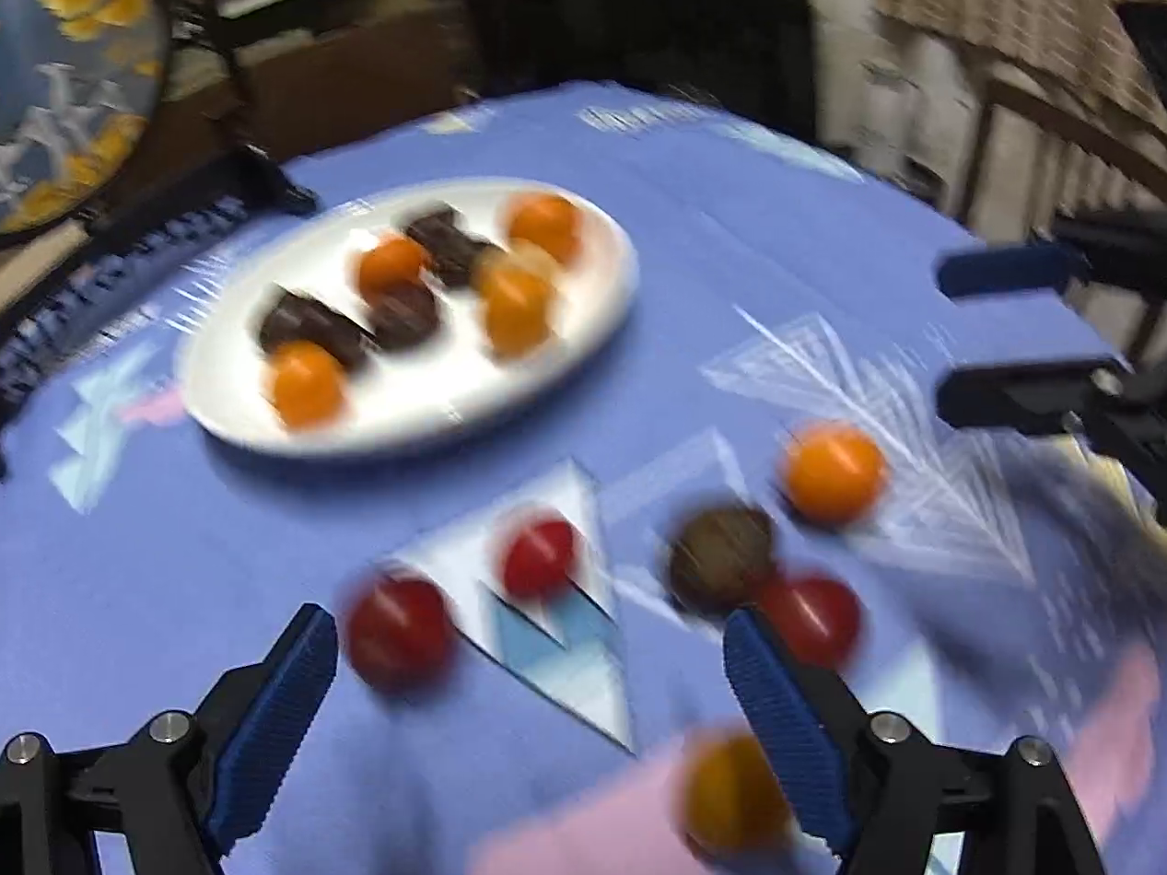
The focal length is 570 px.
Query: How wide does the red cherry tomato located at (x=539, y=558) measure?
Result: 0.9 inches.
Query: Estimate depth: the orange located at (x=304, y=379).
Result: 9.4 inches.
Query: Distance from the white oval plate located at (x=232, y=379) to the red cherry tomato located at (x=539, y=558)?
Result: 8.2 inches.
